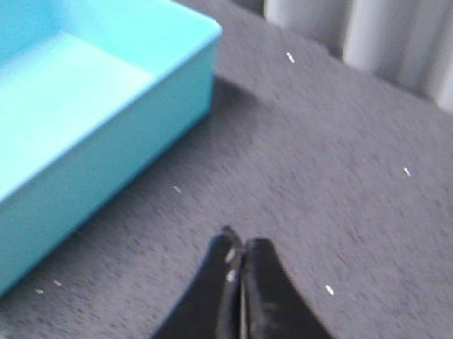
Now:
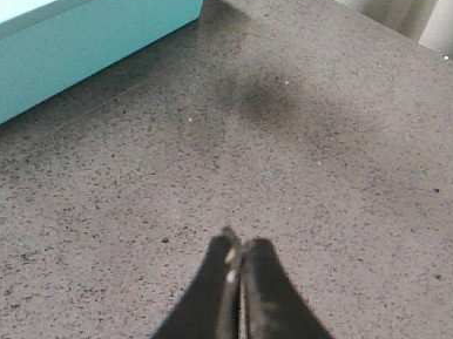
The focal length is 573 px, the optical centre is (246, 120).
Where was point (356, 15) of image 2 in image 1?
[369, 80]
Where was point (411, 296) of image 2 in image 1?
out of view
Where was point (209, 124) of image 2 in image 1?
hidden
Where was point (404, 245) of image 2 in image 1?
out of view
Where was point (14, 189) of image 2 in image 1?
out of view
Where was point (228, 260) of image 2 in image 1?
on the gripper
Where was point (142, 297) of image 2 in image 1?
out of view
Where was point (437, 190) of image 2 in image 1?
out of view
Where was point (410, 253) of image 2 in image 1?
out of view
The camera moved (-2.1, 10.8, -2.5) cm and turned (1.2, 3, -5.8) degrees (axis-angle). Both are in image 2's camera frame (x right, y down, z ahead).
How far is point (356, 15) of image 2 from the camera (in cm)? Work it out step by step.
Match in image 1: (369, 80)
Lens distortion: small
With the camera's turn undone = (369, 80) rotated by (-1.2, -3, 5.8) degrees = (341, 103)
Disparity in y = 103 - 15 = 88 px
Pixels from centre = 103 - 120 = -17 px
Depth = (focal length × move down - pixels from centre × move ahead) / disparity = (573 × 10.8 - (-17) × (-2.5)) / 88 = (6188.4 - 42.5) / 88 = 6145.9 / 88 = 69.8 cm
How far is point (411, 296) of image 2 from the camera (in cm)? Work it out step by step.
Match in image 1: out of view, so can't triangulate
Depth by eye ≈ 41.1 cm
